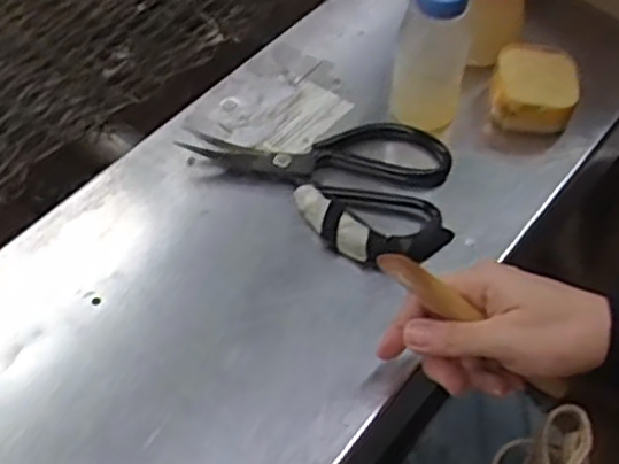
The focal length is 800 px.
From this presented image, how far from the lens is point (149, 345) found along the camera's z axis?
0.490m

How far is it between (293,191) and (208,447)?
19.2 cm

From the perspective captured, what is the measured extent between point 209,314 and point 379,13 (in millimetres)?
332

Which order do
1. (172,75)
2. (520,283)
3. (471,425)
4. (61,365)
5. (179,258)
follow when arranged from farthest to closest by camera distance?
(172,75) > (471,425) > (179,258) > (61,365) > (520,283)

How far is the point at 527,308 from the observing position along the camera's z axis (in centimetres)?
40.6

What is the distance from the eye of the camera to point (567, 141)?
601mm

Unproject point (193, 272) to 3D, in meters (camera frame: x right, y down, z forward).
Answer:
(-0.075, 0.027, 0.526)

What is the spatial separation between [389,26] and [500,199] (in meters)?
0.212

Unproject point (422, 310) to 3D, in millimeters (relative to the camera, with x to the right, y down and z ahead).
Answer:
(62, 44, 442)

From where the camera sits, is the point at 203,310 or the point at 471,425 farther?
the point at 471,425

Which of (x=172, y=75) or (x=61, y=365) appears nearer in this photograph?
(x=61, y=365)

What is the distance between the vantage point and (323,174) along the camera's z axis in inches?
22.27

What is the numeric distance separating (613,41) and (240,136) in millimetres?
347

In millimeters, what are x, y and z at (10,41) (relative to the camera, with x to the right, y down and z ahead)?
(-248, -158, 694)

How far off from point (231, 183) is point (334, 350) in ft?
0.493

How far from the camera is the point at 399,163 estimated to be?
57.8 cm

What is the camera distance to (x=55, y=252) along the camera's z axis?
0.534m

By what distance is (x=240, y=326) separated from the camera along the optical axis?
500mm

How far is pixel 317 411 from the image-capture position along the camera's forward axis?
18.43 inches

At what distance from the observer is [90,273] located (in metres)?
0.521

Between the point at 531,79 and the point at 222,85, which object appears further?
the point at 222,85

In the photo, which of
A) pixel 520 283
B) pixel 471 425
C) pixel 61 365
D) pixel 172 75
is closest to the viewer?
pixel 520 283

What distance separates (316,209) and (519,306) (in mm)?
173
